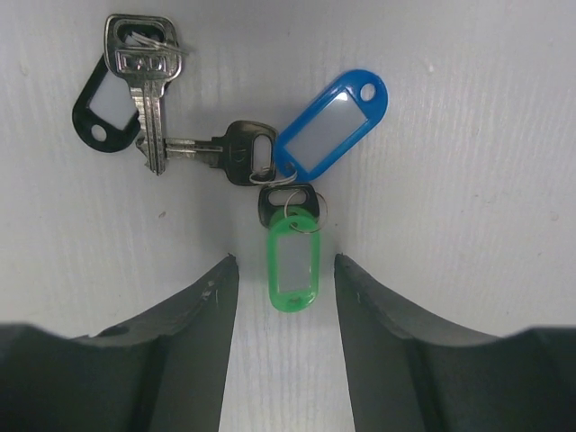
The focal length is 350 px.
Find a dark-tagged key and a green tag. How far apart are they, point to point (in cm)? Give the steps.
Dark-tagged key: at (266, 209), depth ≈ 14.2 cm
Green tag: at (292, 249), depth ≈ 14.8 cm
Gap in the image plane ≈ 2.0 cm
Depth gap = 14.8 − 14.2 = 0.6 cm
Distance = √(gap in the image plane² + depth gap²) = √(2.0² + 0.6²) = 2.1 cm
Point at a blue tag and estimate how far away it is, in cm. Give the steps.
Location: (351, 107)
Edge pixels: (282, 173), (379, 78)
Span in the image = √((379 − 282)² + (173 − 78)²) = 136 px
Real span ≈ 4.9 cm
Depth = focal length × real span ÷ span in the image = 350 × 4.9 ÷ 136 = 12.6 cm
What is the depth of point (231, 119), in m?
0.129
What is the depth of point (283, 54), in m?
0.121
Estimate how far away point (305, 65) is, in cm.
12.3
